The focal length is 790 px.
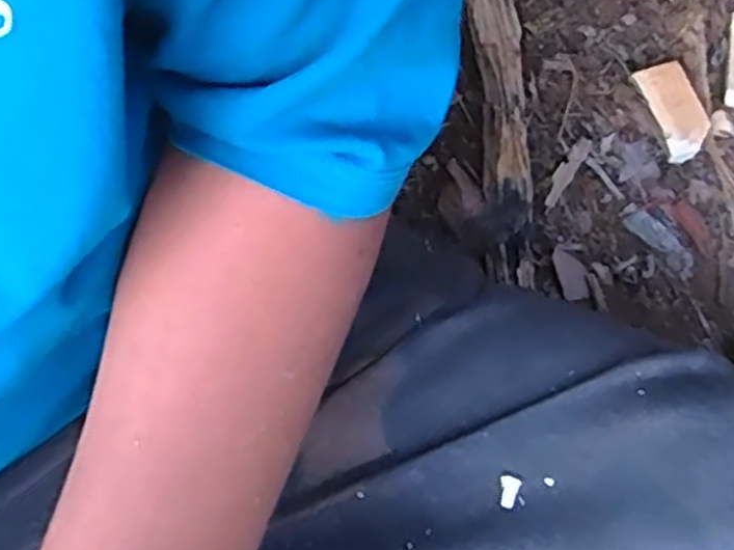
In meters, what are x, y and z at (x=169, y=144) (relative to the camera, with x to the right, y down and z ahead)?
(-0.064, -0.043, 0.265)

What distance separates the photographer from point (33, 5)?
0.169 meters

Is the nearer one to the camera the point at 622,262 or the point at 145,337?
the point at 145,337

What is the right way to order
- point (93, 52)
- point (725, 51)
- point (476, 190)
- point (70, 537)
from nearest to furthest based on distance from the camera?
1. point (93, 52)
2. point (70, 537)
3. point (476, 190)
4. point (725, 51)

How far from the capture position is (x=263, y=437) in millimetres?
253

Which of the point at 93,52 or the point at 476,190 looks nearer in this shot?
the point at 93,52

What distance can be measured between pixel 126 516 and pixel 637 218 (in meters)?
0.540

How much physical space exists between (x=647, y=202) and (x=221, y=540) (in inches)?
20.92

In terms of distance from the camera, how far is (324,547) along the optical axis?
0.350m

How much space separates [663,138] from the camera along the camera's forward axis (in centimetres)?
65.8

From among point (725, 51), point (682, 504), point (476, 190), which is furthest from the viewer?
point (725, 51)

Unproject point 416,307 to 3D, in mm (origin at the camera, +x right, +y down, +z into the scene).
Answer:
(25, 15, 389)

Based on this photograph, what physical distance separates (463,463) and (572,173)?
0.349 m

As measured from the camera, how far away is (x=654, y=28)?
0.706 metres

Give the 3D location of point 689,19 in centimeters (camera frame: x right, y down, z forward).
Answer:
(30.8, -24.4, 70.7)

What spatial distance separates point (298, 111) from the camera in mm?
239

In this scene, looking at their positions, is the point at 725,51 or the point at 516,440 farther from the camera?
the point at 725,51

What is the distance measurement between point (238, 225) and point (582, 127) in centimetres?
48.0

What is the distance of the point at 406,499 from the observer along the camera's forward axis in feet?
1.166

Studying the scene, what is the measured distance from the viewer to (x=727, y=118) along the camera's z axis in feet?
2.312

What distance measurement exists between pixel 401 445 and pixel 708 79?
21.26 inches

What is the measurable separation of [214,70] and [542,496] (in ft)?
0.773

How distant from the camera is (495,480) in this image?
359 mm
